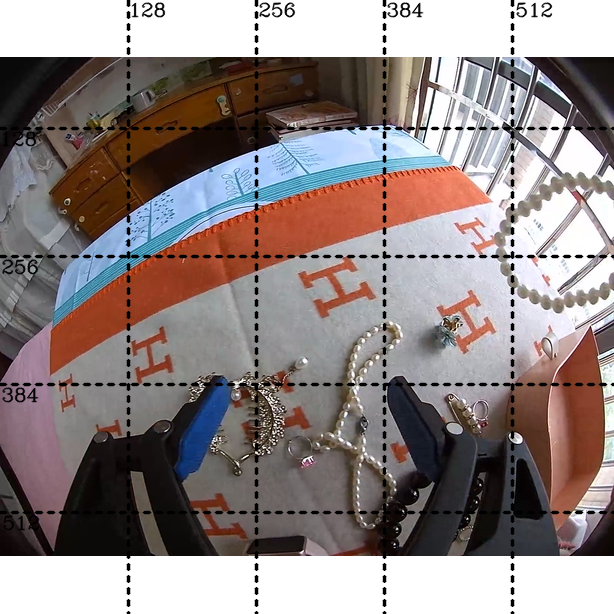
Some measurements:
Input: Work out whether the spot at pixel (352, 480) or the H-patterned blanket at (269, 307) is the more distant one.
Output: H-patterned blanket at (269, 307)
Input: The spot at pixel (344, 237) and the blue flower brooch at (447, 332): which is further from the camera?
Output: spot at pixel (344, 237)
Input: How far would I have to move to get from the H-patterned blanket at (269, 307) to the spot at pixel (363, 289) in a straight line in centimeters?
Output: 7.5
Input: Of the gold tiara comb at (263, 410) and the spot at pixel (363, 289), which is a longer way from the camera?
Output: spot at pixel (363, 289)
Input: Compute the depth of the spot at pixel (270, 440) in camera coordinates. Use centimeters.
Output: 14.4
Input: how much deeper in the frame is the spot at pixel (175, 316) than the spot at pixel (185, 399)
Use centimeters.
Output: 2.7
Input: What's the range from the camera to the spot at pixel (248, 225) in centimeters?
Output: 21.6
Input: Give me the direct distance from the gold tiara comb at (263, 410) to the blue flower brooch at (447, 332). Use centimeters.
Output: 14.2
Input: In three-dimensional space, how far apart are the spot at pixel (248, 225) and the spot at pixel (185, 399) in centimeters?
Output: 16.9
